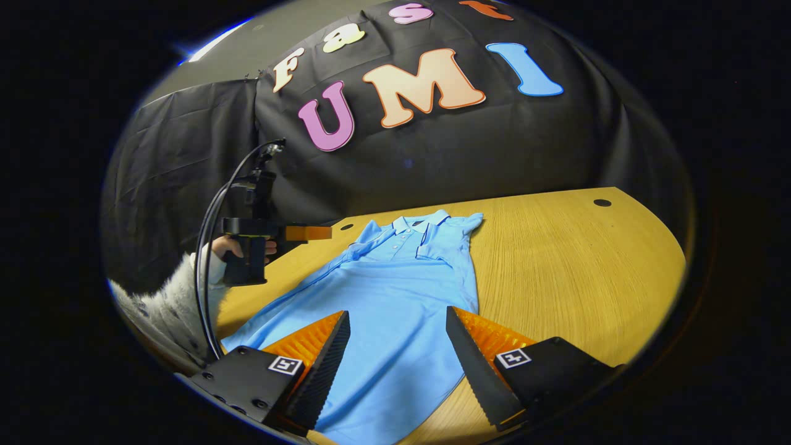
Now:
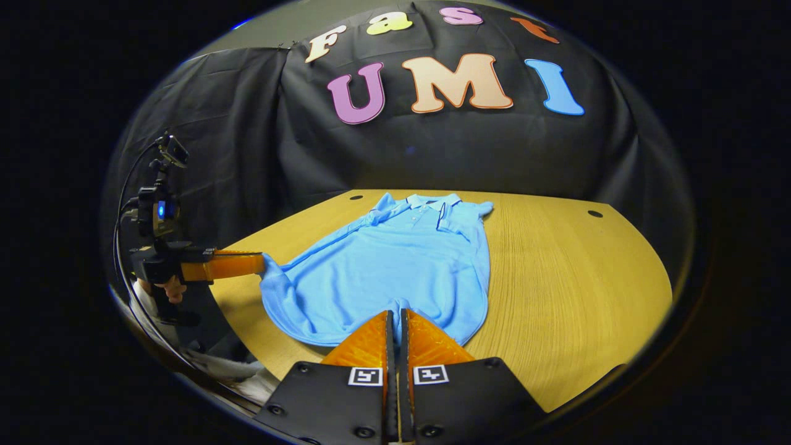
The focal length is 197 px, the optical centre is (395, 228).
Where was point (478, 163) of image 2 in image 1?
[464, 170]
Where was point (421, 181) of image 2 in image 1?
[409, 199]
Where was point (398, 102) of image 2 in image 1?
[368, 120]
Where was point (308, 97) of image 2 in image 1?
[284, 128]
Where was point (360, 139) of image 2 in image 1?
[341, 165]
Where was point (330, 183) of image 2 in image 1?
[323, 214]
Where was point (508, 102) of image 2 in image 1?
[480, 96]
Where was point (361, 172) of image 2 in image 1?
[350, 199]
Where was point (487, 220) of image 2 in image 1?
[475, 235]
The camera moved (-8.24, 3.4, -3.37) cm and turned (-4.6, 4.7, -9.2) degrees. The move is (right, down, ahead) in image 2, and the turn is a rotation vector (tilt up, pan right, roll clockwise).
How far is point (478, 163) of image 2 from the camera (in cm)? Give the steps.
Same point in image 1: (464, 170)
Lens distortion: too large to triangulate
Depth ≈ 61.5 cm
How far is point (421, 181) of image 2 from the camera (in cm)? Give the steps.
Same point in image 1: (409, 199)
Lens distortion: too large to triangulate
Depth ≈ 74.3 cm
